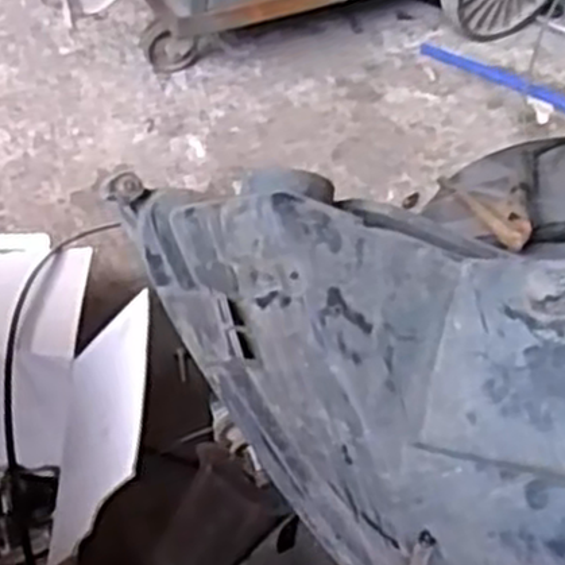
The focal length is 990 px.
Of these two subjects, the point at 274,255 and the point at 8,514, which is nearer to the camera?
the point at 274,255

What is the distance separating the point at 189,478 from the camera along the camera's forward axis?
0.846 meters

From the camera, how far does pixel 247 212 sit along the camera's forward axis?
394 mm

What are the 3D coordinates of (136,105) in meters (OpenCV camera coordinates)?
(-0.180, -0.218, 1.236)

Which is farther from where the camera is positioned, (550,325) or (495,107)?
(495,107)

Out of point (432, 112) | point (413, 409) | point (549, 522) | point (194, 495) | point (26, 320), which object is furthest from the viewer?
point (432, 112)

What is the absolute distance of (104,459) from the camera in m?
0.600

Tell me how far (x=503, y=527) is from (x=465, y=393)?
0.177ft

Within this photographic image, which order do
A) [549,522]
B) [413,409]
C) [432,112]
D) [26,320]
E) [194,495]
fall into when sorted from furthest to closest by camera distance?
[432,112], [194,495], [26,320], [413,409], [549,522]

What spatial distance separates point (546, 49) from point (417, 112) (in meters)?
0.249

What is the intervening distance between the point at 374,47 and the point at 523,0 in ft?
0.703

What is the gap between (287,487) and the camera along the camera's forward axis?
42.1 centimetres

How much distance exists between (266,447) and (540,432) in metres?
0.122

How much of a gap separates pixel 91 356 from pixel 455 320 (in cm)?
37.2

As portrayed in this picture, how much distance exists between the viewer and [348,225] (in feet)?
1.281

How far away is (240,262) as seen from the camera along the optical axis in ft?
1.337

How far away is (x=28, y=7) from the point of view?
1.349 m

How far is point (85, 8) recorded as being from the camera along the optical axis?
42.98 inches

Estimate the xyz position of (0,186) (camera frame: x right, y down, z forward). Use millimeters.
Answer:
(-311, -105, 1097)

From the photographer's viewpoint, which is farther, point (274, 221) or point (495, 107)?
point (495, 107)

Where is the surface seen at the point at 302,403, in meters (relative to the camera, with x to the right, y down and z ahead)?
(0.008, 0.050, 0.403)

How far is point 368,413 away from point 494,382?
4.9 cm

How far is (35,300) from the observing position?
77.8 cm
